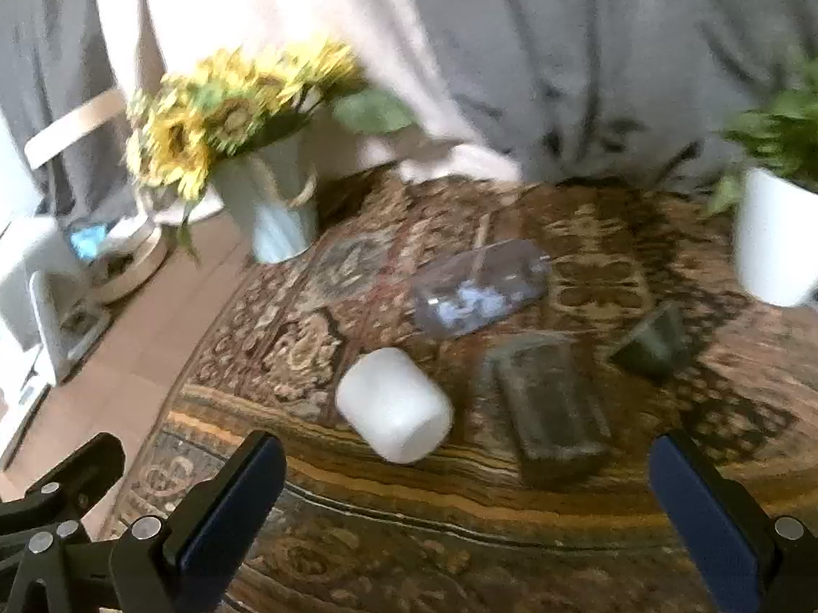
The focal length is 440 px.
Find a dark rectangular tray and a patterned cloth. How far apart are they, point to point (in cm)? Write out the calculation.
Dark rectangular tray: pixel (549, 409), depth ≈ 28.9 cm
Patterned cloth: pixel (460, 566), depth ≈ 25.4 cm
Difference in the image plane ≈ 11.7 cm
Depth difference = 28.9 − 25.4 = 3.5 cm
Total distance = √(difference in the image plane² + depth difference²) = √(11.7² + 3.5²) = 12.2 cm
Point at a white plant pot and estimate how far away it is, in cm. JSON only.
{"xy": [785, 243], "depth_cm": 34.6}
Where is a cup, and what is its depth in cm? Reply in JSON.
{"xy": [652, 346], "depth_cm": 32.5}
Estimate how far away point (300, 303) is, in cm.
46.6
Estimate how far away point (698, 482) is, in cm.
7.9
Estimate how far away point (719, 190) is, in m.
0.37
